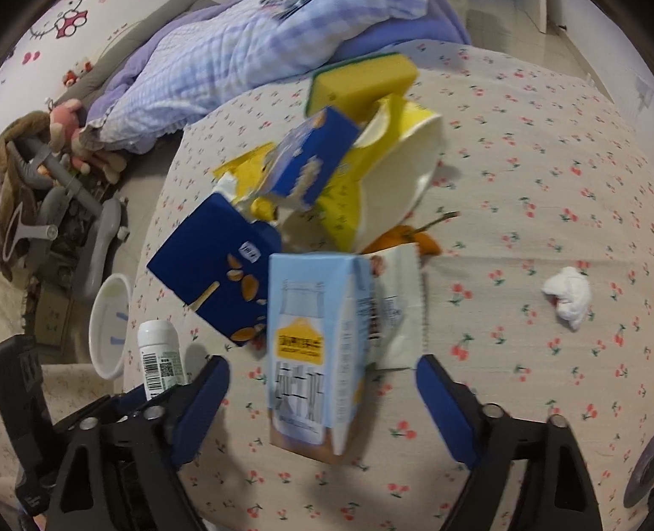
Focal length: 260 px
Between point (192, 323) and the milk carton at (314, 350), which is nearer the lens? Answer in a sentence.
The milk carton at (314, 350) is nearer.

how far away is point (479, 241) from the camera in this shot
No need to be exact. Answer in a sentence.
It's about 17 centimeters away.

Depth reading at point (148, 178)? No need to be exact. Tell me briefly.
Roughly 108 centimeters.

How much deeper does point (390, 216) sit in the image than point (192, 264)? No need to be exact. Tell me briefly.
Looks like 4 centimeters.

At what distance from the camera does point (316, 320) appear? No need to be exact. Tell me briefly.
About 13 centimeters from the camera.

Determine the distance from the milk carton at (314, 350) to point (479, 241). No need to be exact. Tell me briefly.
Straight line: 14 centimeters.

